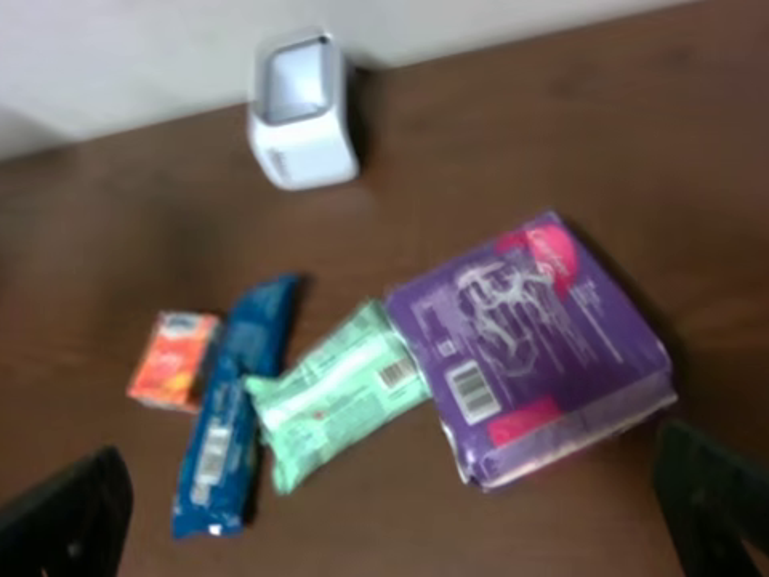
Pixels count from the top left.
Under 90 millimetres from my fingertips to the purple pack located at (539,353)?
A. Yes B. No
B.
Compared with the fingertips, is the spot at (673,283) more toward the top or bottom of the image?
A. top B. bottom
A.
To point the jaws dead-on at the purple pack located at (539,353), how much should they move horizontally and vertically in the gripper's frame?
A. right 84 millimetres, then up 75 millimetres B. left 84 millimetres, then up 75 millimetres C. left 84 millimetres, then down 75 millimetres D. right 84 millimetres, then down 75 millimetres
D.
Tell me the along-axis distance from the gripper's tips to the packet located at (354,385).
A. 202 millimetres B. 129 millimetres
A.
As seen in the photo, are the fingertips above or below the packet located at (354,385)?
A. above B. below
B.
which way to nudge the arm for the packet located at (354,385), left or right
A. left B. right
A.
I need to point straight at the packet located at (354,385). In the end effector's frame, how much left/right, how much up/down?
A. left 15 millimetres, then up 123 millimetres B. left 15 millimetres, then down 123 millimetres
B.
